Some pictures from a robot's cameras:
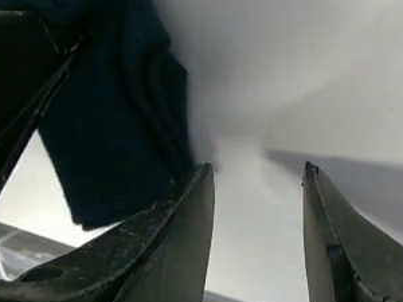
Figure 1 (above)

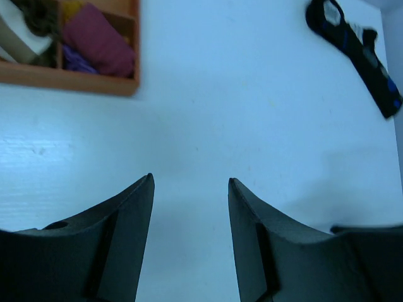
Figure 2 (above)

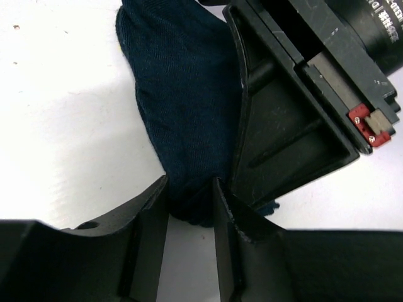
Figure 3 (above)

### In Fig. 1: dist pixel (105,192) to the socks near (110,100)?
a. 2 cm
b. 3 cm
b

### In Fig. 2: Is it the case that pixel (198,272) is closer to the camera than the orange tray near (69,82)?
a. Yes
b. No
b

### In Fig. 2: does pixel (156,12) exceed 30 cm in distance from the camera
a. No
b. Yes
b

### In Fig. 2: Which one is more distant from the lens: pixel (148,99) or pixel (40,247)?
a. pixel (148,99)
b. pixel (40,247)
a

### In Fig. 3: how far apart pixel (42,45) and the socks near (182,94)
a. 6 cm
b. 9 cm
b

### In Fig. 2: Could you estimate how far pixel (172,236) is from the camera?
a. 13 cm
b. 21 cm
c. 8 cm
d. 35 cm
d

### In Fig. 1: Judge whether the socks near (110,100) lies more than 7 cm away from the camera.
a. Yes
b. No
a

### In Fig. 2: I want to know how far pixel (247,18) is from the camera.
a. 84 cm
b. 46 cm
b

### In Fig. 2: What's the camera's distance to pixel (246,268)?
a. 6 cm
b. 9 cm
b

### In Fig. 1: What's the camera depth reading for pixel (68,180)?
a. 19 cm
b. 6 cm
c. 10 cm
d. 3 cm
a

